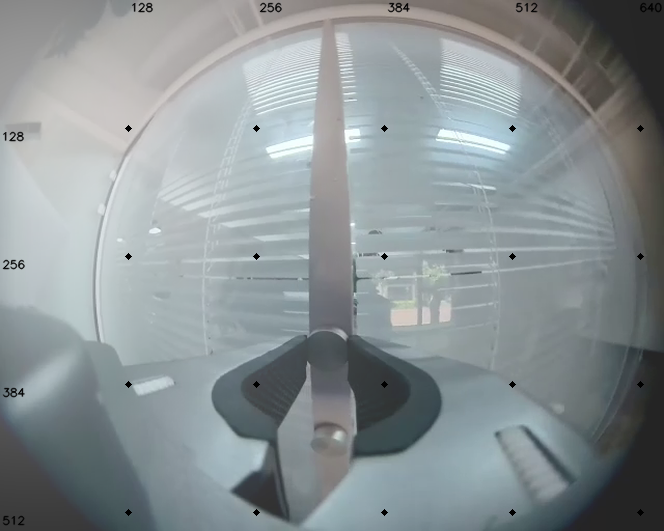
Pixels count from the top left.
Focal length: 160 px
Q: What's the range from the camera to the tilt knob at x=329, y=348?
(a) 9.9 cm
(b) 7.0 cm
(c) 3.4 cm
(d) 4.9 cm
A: (a)
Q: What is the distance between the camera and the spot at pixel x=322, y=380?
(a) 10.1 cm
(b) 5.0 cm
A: (a)
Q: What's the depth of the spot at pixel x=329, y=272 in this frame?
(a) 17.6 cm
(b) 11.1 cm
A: (b)
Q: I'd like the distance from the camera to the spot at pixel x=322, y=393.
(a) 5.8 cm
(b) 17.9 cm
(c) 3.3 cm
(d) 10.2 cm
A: (d)
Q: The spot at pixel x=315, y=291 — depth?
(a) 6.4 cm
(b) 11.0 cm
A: (b)
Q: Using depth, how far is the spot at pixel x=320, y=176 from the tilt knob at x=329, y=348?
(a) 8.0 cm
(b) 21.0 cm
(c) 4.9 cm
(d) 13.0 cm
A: (d)
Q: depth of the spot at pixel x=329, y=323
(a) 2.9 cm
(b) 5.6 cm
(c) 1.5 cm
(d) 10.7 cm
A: (d)
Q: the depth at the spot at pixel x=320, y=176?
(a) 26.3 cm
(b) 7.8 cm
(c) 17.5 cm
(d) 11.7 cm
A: (d)
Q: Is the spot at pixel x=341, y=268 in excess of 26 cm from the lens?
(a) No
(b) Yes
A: (a)
